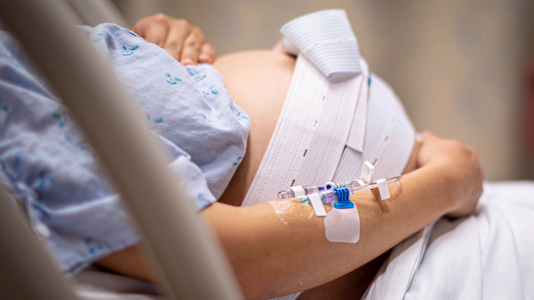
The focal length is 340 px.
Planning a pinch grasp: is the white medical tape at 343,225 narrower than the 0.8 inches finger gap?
No.
